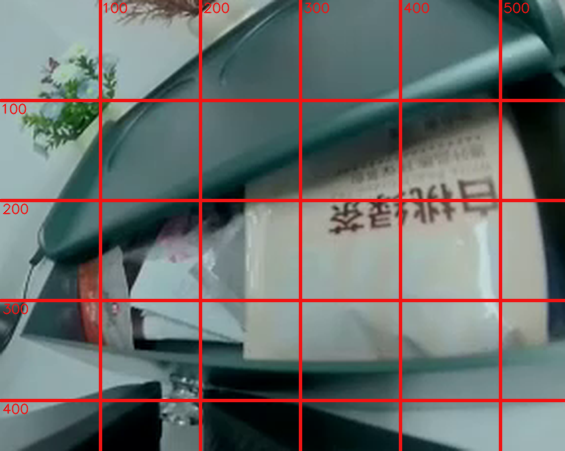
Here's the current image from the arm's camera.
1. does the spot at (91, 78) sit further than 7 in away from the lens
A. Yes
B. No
A. Yes
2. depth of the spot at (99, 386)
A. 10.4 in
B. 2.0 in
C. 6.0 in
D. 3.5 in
C. 6.0 in
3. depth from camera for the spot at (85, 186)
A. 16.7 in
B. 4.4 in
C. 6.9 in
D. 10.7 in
C. 6.9 in
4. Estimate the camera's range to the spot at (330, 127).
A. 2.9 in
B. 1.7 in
A. 2.9 in
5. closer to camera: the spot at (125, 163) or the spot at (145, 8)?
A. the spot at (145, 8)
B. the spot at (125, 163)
B. the spot at (125, 163)
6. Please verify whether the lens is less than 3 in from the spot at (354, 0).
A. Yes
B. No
B. No
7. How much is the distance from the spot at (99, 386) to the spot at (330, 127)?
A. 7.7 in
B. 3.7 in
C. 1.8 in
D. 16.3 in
A. 7.7 in
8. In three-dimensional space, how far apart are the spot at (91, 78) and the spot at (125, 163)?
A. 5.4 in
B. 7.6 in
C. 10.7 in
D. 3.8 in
C. 10.7 in
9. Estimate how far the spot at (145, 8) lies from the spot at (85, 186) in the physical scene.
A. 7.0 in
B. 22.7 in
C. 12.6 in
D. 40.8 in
C. 12.6 in
